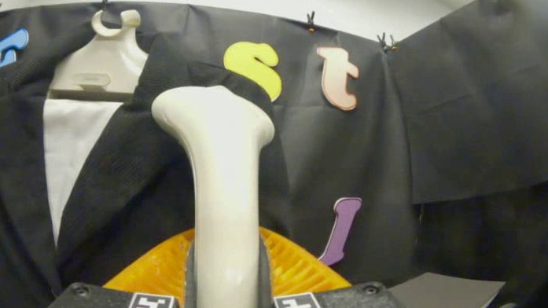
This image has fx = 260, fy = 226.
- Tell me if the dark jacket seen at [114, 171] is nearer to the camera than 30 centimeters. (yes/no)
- yes
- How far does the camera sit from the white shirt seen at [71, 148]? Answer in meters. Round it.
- around 0.17 meters
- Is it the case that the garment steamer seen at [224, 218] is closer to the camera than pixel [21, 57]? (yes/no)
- yes
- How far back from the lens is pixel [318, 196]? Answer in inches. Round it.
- around 31 inches
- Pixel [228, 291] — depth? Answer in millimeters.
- around 88 millimeters
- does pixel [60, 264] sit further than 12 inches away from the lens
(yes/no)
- no
